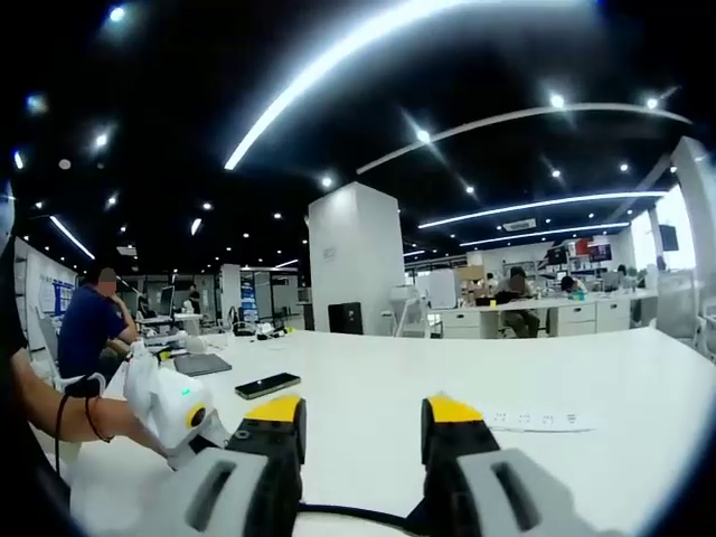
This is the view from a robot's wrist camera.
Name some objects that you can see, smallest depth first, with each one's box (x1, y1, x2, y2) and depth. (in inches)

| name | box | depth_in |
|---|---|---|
| black smartphone | [235, 373, 301, 399] | 19.4 |
| dark gray laptop | [173, 354, 232, 377] | 26.1 |
| computer monitor | [158, 285, 175, 315] | 51.1 |
| white drawer cabinet | [440, 309, 497, 339] | 84.1 |
| whiteboard | [427, 268, 460, 309] | 90.5 |
| cardboard box | [456, 265, 486, 281] | 112.2 |

